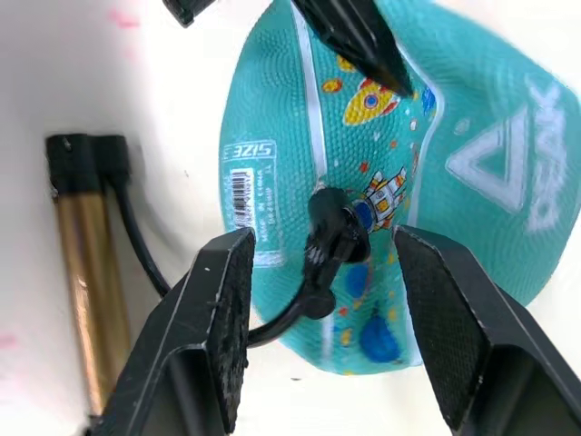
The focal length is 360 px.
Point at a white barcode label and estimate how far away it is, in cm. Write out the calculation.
Pixel: (241, 177)
Opposite edges: (233, 199), (255, 198)
Apparent size = √((255 - 233)² + (199 - 198)²) = 22 px
True size ≈ 1.1 cm
Distance = focal length × true size / apparent size = 360 × 1.1 / 22 = 18.0 cm
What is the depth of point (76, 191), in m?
0.210
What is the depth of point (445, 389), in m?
0.070
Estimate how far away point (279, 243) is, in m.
0.161
